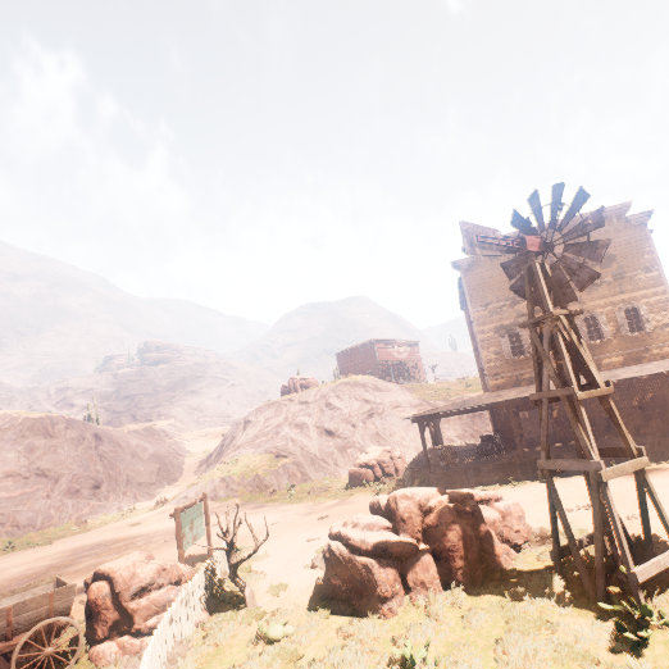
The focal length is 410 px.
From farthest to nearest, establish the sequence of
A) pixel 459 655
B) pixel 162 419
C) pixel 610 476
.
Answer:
pixel 162 419
pixel 610 476
pixel 459 655

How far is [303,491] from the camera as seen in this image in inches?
1080

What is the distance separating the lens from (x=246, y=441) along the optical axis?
3888 centimetres

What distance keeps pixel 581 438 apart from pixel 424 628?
4.51m

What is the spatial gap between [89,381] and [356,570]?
2995 inches

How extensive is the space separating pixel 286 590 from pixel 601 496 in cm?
797

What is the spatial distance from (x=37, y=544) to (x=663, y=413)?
35851 mm

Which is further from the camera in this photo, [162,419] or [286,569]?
[162,419]

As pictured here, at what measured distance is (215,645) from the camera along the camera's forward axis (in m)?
8.41

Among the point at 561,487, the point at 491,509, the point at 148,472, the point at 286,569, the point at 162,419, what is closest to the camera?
the point at 491,509

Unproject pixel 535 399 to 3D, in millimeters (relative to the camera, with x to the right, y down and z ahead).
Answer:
(4268, 1386, 8422)

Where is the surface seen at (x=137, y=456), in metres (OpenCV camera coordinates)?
(-19.54, 12.35, 42.26)

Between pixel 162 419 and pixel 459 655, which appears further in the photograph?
pixel 162 419

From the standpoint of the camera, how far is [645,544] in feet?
25.4

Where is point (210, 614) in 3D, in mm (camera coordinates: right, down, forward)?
(-2986, 6863, 10154)

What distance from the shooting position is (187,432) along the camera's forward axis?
2436 inches

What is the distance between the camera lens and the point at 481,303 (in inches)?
920

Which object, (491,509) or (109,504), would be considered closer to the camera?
(491,509)

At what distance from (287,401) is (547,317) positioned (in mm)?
35633

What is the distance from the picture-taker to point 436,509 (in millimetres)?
9500

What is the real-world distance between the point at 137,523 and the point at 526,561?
25.8 m

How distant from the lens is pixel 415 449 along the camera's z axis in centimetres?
3363

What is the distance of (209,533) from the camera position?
590 inches
